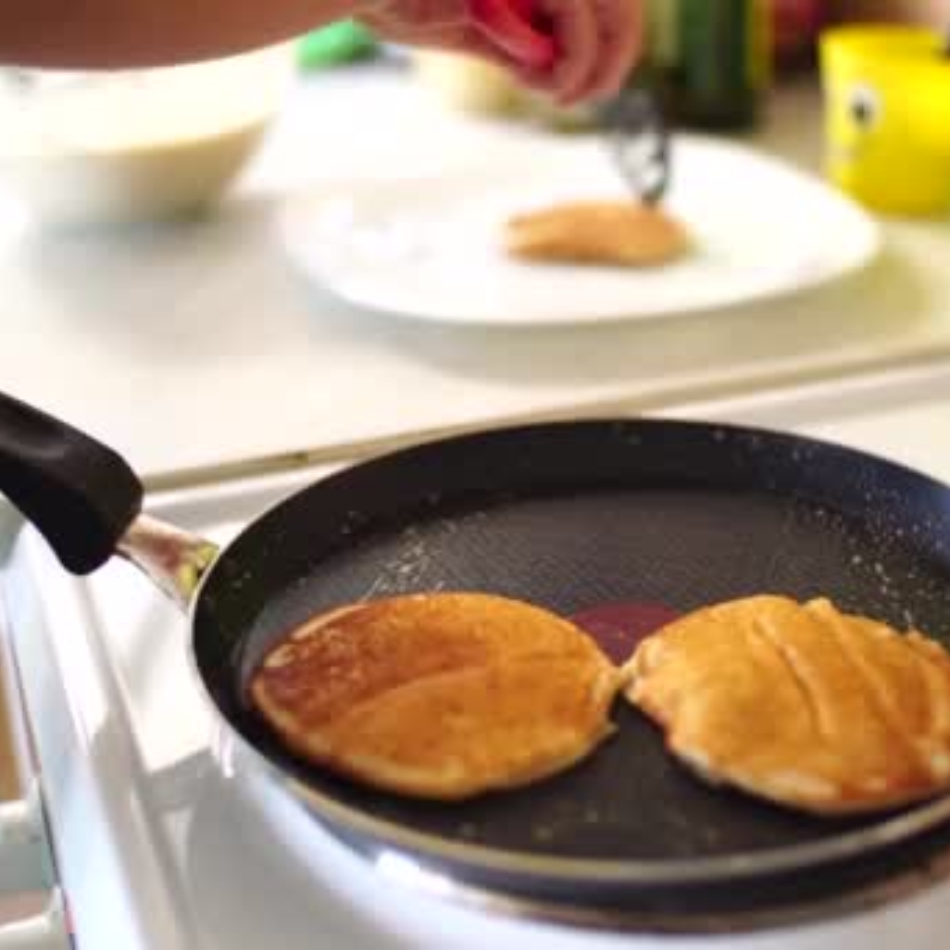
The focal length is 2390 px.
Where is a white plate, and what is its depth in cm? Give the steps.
Pixel: (498, 287)
Edges: (287, 248), (876, 226)
Size in pixels = √((876 − 287)² + (248 − 226)²) = 589 px
Real size ≈ 25.5 cm
Depth = focal length × real size / size in pixels = 2390 × 25.5 / 589 = 103.5 cm
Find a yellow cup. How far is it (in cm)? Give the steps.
Pixel: (895, 115)
Edges: (876, 26), (918, 212)
Size in pixels = √((918 − 876)² + (212 − 26)²) = 191 px
Real size ≈ 8.5 cm
Depth = focal length × real size / size in pixels = 2390 × 8.5 / 191 = 106.4 cm
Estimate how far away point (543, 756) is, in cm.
70.3
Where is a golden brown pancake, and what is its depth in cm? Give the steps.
Pixel: (440, 693)
Edges: (251, 690), (612, 695)
Size in pixels = √((612 − 251)² + (695 − 690)²) = 361 px
Real size ≈ 10.9 cm
Depth = focal length × real size / size in pixels = 2390 × 10.9 / 361 = 72.2 cm
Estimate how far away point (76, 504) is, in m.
0.74
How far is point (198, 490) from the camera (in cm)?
86.5
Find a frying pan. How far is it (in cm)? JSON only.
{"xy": [534, 551], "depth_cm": 80.5}
